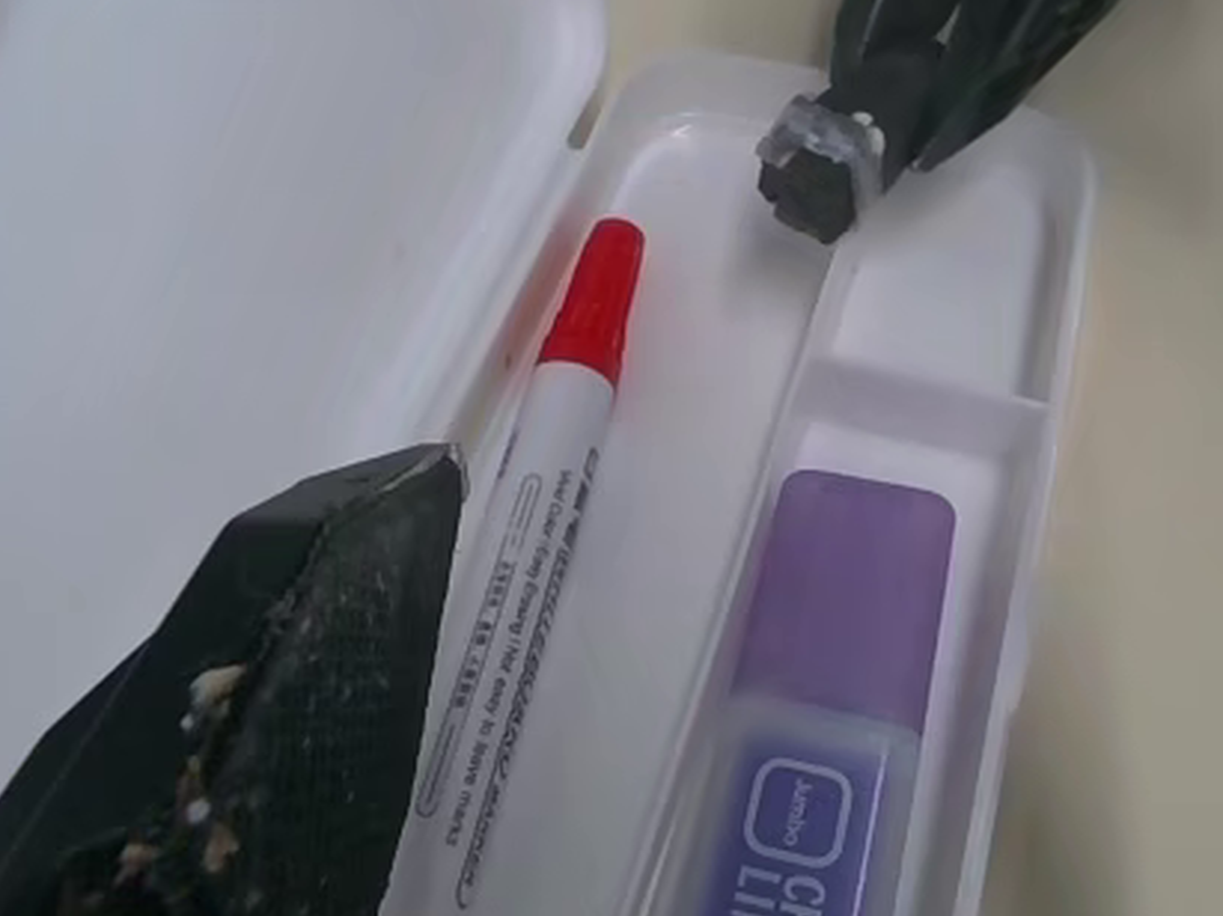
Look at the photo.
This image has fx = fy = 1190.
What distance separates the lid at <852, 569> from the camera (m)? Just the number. 0.164
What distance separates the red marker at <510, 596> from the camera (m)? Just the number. 0.169
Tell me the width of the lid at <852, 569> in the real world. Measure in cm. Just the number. 2.6
